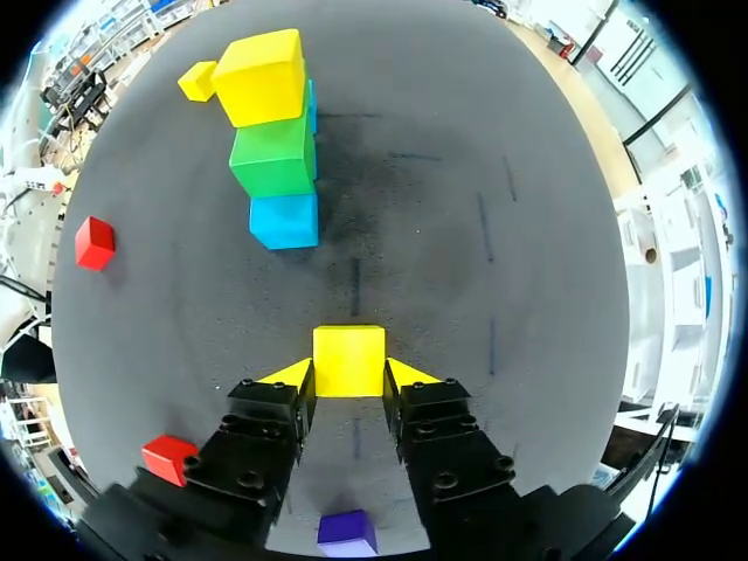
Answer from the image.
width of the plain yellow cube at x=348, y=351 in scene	2.9 cm
